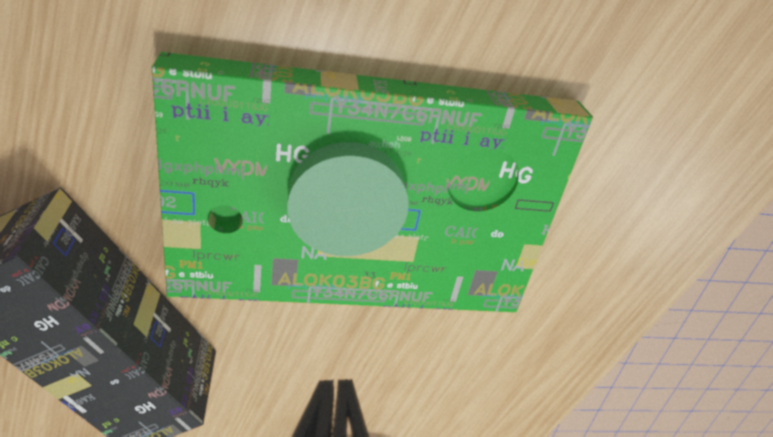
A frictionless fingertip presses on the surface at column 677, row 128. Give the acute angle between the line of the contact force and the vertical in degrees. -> 0°
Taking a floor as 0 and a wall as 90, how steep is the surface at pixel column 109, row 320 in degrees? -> 90°
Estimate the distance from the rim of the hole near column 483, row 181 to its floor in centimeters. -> 0.3 cm
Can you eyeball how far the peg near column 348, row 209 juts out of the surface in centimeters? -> 1.1 cm
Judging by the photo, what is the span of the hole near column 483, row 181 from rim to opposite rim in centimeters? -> 3.0 cm
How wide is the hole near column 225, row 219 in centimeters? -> 1.4 cm
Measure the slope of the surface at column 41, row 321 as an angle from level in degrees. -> 0°
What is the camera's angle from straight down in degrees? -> 36°
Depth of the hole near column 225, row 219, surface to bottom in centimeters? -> 0.8 cm
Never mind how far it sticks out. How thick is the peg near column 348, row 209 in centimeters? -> 4.7 cm
